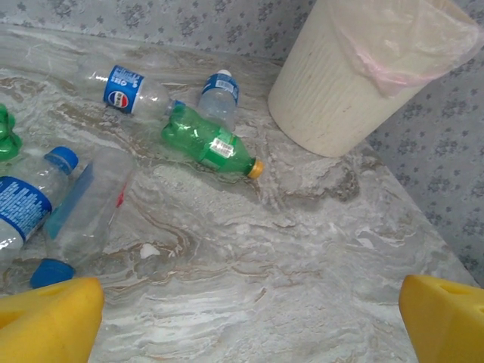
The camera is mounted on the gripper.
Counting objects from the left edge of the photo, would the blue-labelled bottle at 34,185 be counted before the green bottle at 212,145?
Yes.
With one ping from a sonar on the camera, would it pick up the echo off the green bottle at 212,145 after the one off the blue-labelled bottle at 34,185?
Yes.
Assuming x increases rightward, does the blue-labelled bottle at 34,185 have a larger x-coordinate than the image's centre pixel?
No.
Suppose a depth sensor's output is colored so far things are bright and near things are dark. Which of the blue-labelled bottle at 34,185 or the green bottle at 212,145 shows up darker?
The blue-labelled bottle.
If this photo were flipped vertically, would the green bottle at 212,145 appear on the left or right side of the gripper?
Left.
